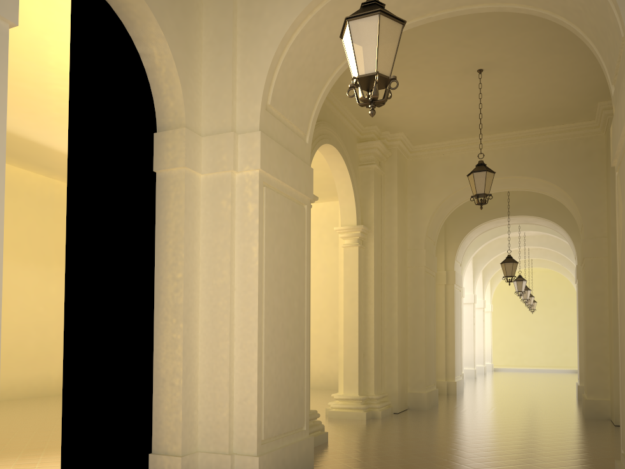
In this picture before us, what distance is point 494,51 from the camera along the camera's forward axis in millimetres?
10069

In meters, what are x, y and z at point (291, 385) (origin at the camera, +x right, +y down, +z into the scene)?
(-0.26, 1.85, 6.68)

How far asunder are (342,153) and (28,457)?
26.4 feet

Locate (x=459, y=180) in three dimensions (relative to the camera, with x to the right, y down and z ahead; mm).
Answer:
(3611, -1289, 14081)

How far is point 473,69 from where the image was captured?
10677 mm

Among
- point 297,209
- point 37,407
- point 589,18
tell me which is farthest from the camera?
point 37,407

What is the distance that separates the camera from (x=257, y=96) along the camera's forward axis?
6.55 m

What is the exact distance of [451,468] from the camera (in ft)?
22.9

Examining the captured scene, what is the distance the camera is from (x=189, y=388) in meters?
5.95

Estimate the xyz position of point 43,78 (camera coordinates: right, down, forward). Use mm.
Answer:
(-5159, -2949, 11218)

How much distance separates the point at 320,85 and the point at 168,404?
4428 mm

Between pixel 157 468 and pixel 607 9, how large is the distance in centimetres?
634

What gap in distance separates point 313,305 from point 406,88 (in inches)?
402

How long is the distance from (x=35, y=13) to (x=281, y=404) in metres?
7.18

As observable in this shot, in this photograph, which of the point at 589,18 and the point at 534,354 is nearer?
the point at 589,18

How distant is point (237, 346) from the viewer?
20.0ft

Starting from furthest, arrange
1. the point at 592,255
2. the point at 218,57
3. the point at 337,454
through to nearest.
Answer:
1. the point at 592,255
2. the point at 337,454
3. the point at 218,57

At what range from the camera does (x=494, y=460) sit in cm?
752

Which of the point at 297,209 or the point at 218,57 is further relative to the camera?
the point at 297,209

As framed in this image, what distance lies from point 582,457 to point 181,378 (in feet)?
19.3

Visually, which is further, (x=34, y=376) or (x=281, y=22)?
(x=34, y=376)

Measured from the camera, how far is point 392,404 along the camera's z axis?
12.7 meters

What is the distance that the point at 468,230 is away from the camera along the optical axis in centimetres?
1823
